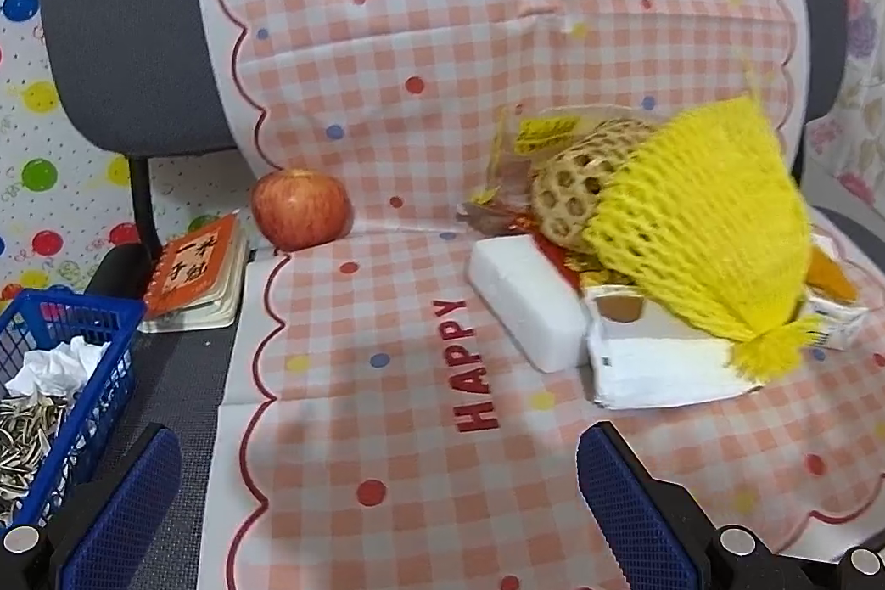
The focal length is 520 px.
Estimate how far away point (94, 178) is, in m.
0.56
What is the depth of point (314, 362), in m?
0.33
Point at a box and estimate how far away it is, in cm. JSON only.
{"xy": [652, 363], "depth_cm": 24.9}
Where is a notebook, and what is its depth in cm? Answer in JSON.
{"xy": [194, 274], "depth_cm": 37.5}
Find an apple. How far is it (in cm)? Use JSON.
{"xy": [300, 208], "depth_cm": 41.3}
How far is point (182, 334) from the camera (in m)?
0.36
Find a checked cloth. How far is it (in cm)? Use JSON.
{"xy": [398, 474], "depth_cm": 25.8}
